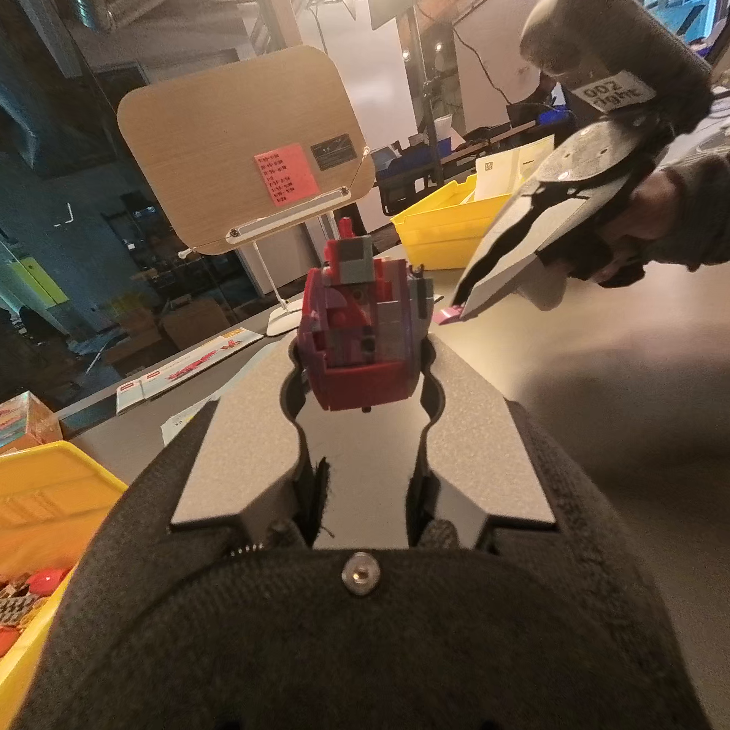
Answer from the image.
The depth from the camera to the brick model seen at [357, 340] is 4.7 in.
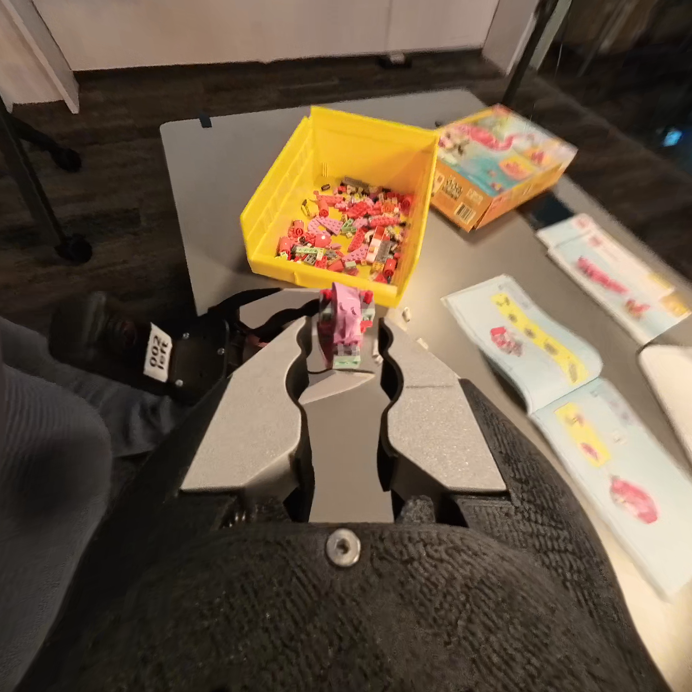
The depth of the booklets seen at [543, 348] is 15.3 in.
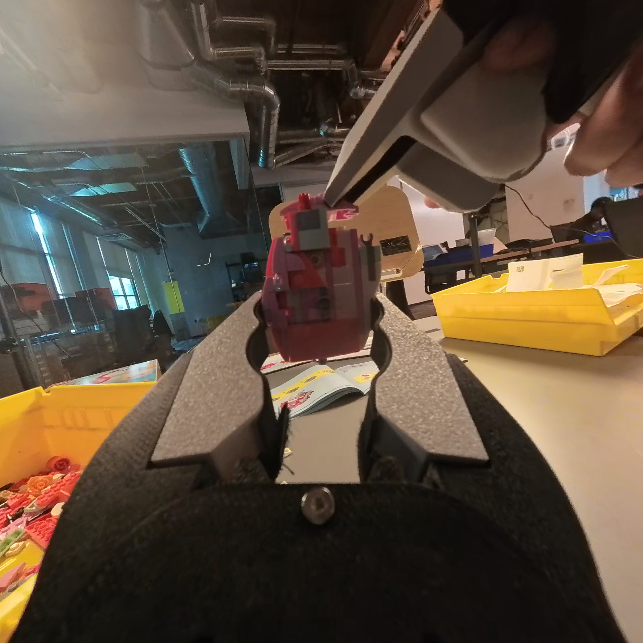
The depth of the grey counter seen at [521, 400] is 12.2 in.
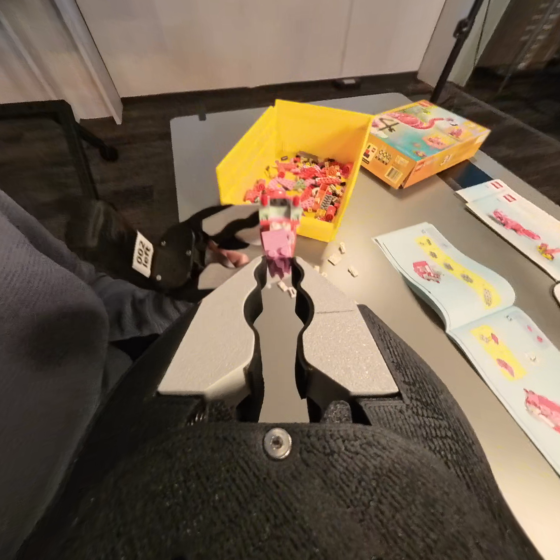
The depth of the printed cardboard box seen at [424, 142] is 19.7 in.
